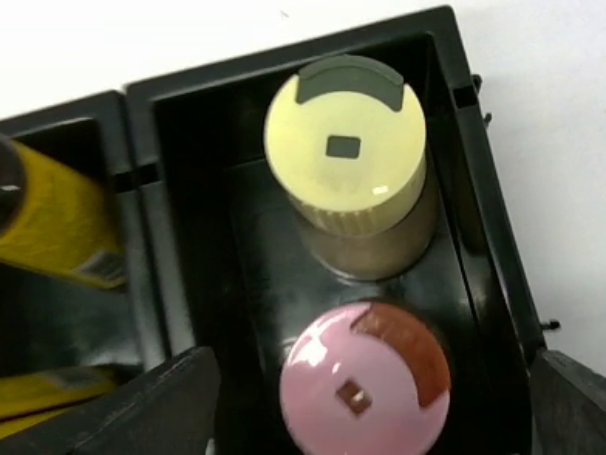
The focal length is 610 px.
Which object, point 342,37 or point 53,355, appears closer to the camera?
point 342,37

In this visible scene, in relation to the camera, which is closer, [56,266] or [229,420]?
[229,420]

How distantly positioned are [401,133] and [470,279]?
3.97 inches

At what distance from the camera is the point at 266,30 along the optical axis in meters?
0.310

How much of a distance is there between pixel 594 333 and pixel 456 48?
140mm

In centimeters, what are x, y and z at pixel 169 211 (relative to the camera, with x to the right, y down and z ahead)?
(-4.5, -0.5, 21.5)

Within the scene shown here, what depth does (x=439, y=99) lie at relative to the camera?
0.729 ft

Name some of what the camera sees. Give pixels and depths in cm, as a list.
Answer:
- pink jar [364, 406]: 16.2 cm

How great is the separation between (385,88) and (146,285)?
0.336 ft

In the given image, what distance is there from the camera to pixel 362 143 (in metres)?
0.176

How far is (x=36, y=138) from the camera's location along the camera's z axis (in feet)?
0.763

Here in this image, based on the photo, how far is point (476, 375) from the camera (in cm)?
25.8

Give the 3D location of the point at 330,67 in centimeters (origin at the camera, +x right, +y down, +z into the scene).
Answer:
(0.8, -4.7, 18.3)

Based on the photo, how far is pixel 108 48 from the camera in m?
0.322

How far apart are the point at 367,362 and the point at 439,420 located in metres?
0.025

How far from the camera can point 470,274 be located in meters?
0.250

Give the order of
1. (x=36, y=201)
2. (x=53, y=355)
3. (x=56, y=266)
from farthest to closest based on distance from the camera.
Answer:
(x=53, y=355) → (x=56, y=266) → (x=36, y=201)

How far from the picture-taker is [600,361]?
0.829 ft
